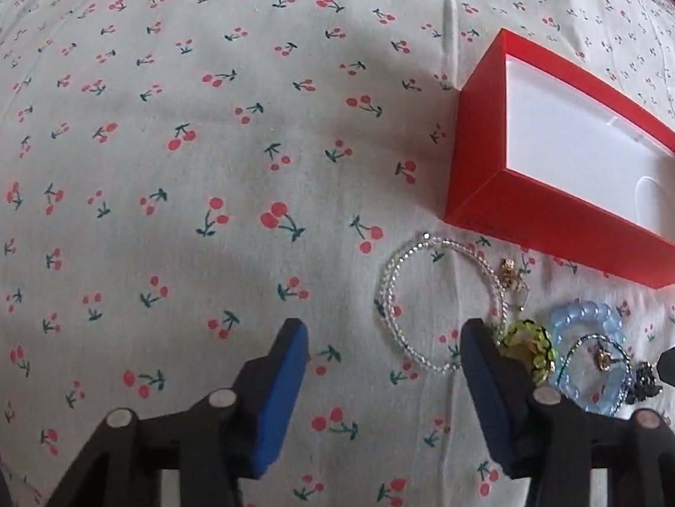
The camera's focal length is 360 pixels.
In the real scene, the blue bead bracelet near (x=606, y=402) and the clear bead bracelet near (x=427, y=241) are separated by 14 cm, point to point.
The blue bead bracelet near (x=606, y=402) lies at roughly 16 cm from the camera.
